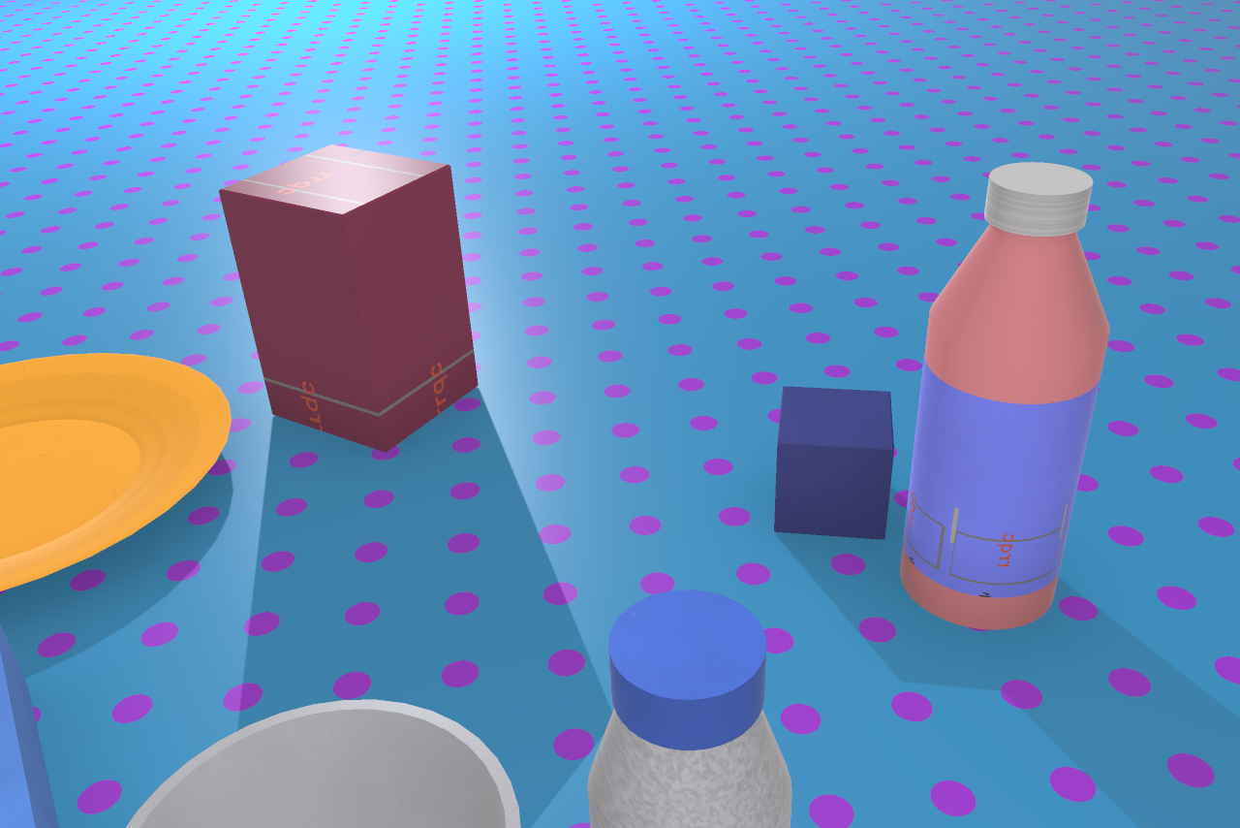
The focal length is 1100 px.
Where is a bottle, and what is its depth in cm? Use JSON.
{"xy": [1006, 406], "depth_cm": 34.7}
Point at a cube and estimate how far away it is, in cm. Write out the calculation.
Location: (834, 462)
Endpoints: (831, 536), (838, 388)
Apparent span = sqrt((838 - 831)**2 + (536 - 388)**2) = 148 px
Actual span ~ 6.0 cm
Distance from the camera = focal length * actual span / apparent span = 1100 * 6.0 / 148 = 44.6 cm
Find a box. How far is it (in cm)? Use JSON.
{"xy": [355, 291], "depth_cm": 46.8}
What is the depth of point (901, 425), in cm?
51.3
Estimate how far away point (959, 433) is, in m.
0.361
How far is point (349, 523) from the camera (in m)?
0.466
